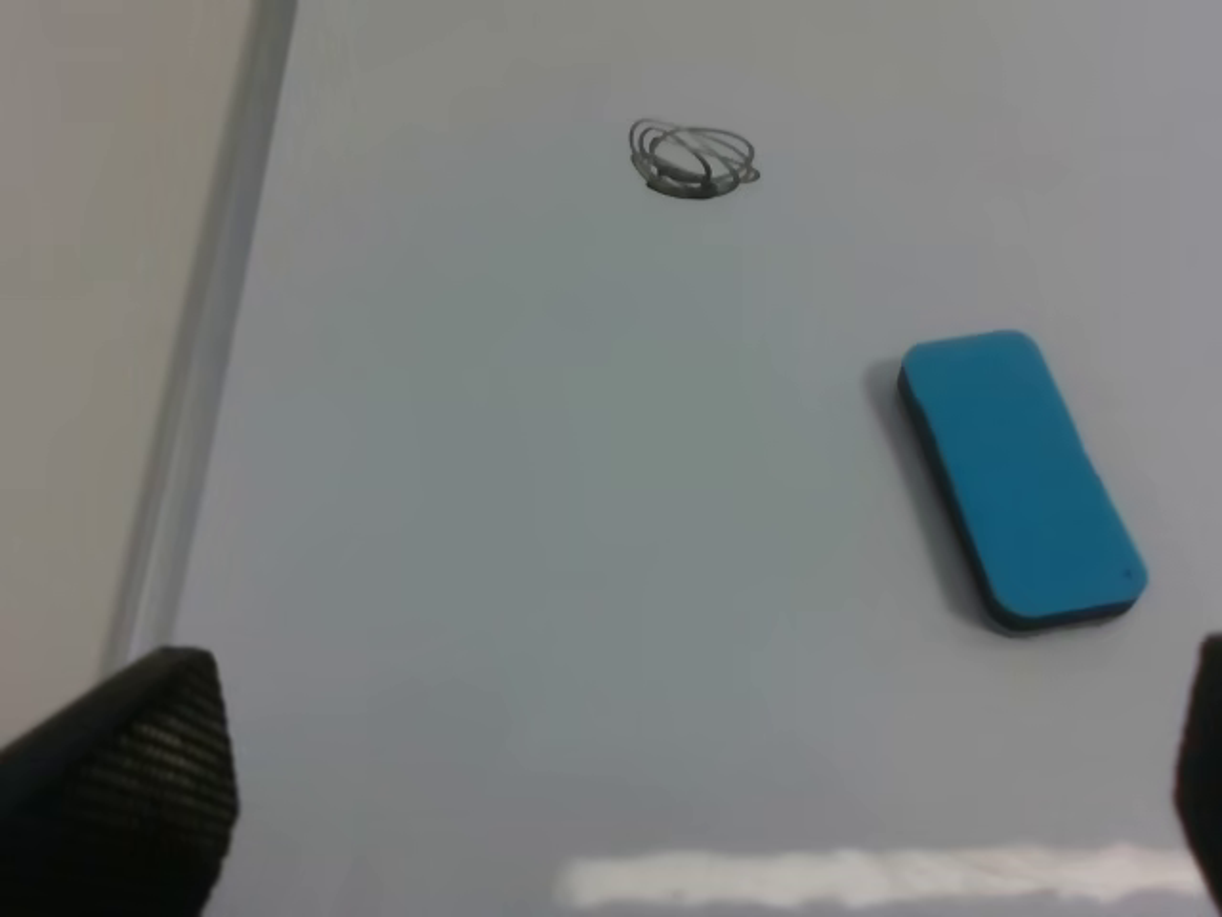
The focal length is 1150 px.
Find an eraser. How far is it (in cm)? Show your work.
Location: (1022, 478)
Endpoints: (965, 337), (1078, 621)
Span in the image = √((1078 - 965)² + (621 - 337)²) = 306 px
Real span ≈ 12.8 cm
Distance from the camera = focal length · real span / span in the image = 1150 · 12.8 / 306 = 48.1 cm
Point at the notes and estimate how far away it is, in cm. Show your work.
Location: (692, 157)
Endpoints: (631, 153), (758, 172)
Span in the image = √((758 - 631)² + (172 - 153)²) = 128 px
Real span ≈ 6.3 cm
Distance from the camera = focal length · real span / span in the image = 1150 · 6.3 / 128 = 56.6 cm
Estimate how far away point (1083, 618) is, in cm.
43.3
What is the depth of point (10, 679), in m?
0.44
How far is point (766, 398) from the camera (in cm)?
50.4
